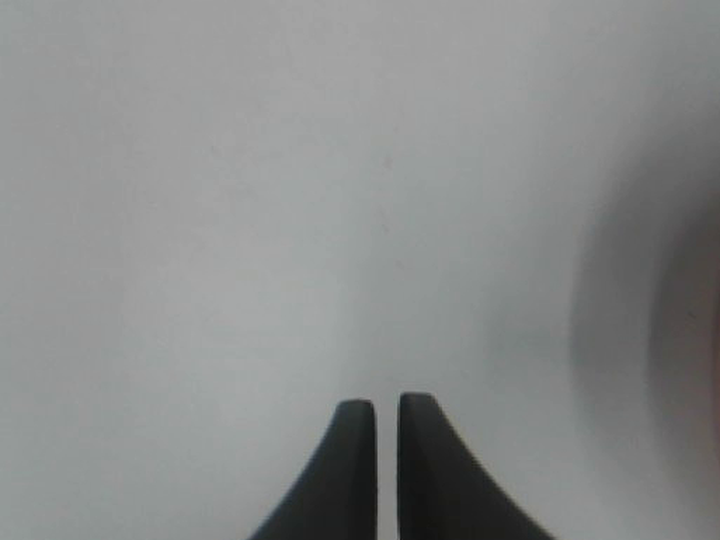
Input: How much distance separates the camera from point [406, 331]?
Output: 22.5cm.
Input: distance from camera to point [656, 219]?
Output: 21.8cm.
Input: please estimate depth for point [94, 250]
Output: 23.5cm.
Input: Camera distance of point [692, 424]?
Output: 21.6cm.
Input: Measure point [440, 484] to point [406, 331], straight line.
Output: 13.6cm.
Input: distance from point [94, 250] to point [656, 219]?
Output: 18.1cm.
Input: I'd like the distance from the camera to point [440, 484].
Output: 8.9cm.
Input: Estimate depth: point [650, 7].
Output: 22.0cm.
